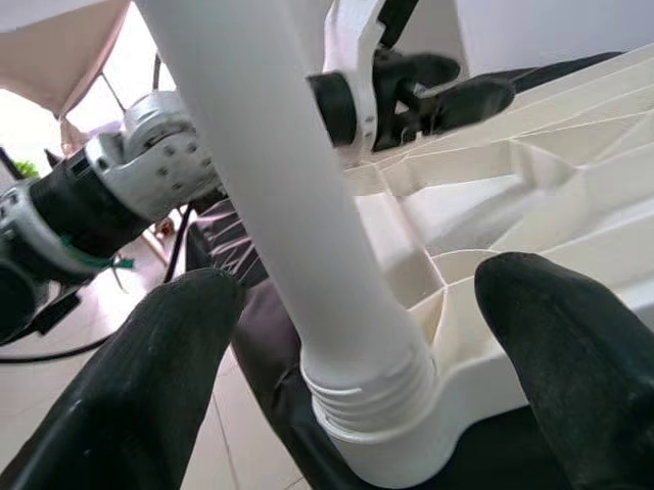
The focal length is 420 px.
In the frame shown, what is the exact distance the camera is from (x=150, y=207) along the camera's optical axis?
9.58 inches

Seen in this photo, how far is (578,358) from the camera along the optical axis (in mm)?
65

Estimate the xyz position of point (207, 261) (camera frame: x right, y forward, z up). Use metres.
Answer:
(-0.123, 0.422, -0.023)

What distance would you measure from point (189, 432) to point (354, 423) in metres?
0.09

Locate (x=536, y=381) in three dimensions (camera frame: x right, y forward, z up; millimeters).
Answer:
(39, 77, -27)

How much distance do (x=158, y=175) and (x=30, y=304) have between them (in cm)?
11.4

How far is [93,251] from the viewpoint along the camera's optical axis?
25.5cm

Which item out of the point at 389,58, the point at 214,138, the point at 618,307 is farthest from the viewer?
the point at 389,58

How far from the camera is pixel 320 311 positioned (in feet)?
0.45

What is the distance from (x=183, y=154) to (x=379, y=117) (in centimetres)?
11.4

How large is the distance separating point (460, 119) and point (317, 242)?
0.559 ft

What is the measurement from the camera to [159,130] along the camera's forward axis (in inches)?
8.69

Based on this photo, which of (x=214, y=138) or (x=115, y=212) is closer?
(x=214, y=138)

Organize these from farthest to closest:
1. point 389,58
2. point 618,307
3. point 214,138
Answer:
point 389,58 → point 214,138 → point 618,307

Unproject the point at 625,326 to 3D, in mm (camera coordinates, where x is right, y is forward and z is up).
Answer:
(45, 63, -13)

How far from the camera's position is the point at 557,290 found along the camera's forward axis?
73 millimetres

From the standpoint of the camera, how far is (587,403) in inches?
2.51

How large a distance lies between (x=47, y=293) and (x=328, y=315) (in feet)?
0.69

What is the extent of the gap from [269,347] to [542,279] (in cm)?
19.3

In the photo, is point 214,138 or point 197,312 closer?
point 197,312

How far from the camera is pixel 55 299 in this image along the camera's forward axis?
264mm

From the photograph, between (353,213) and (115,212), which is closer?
(353,213)

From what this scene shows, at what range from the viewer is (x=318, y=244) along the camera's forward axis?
12.9cm
